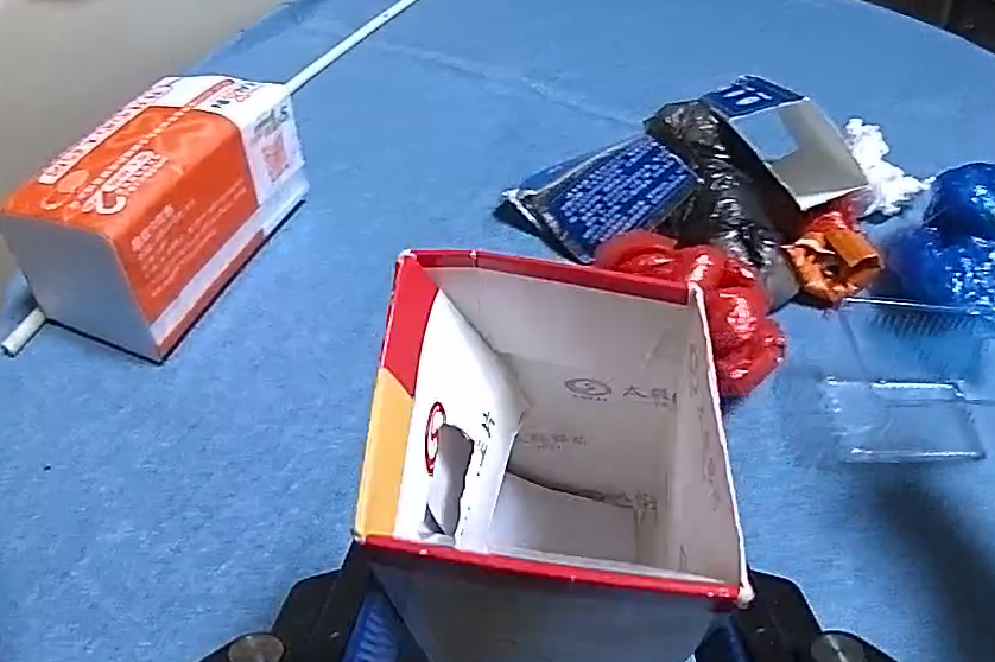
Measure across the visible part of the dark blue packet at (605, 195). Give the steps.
Real size ≈ 8.1 cm
Edge pixels: (530, 234), (680, 157)
Apparent size = √((680 - 530)² + (234 - 157)²) = 169 px
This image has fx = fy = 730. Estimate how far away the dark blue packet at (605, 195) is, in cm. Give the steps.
Depth = focal length · real size / apparent size = 730 · 8.1 / 169 = 35.0 cm
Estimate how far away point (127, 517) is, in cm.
23.0
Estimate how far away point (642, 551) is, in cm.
13.1
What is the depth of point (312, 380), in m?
0.28
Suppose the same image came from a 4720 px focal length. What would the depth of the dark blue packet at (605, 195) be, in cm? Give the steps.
Depth = focal length · real size / apparent size = 4720 · 8.1 / 169 = 226.2 cm
